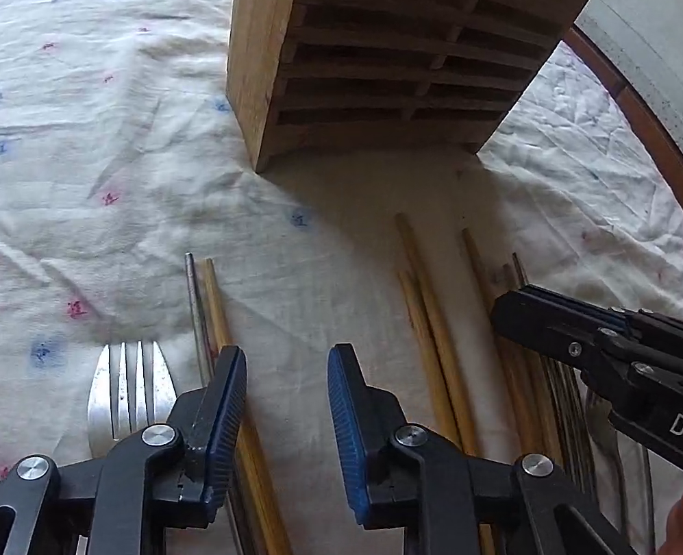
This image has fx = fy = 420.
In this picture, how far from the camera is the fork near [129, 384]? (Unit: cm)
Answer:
around 11.5 centimetres
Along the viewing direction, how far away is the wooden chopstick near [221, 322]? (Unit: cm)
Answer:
around 13.7 centimetres
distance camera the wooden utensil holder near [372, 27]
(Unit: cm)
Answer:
around 12.9 centimetres
